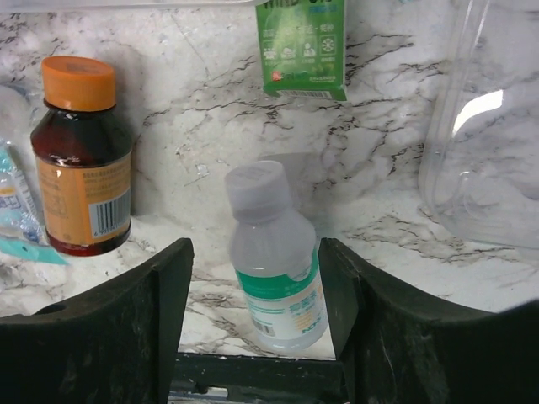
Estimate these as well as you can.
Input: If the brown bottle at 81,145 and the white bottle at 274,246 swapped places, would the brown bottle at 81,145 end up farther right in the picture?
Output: yes
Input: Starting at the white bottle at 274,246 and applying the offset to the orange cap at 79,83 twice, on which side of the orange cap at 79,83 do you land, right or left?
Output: left
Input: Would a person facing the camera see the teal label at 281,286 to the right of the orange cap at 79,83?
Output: no
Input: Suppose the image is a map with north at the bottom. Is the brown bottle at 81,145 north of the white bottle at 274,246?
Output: no
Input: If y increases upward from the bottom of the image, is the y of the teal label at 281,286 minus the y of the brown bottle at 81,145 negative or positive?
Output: negative
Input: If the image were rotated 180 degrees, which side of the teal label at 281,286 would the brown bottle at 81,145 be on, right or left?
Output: right
